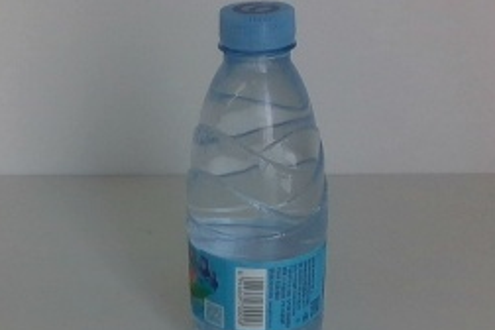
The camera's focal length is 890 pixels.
Reading the photo row by row from the bottom, which of the blue cap at (258, 22) or the bottle at (254, 179) would you reach first?
1. the bottle
2. the blue cap
1
Which is nearer to bumping into the bottom border of the picture: the bottle at (254, 179) or the blue cap at (258, 22)?
1. the blue cap
2. the bottle
2
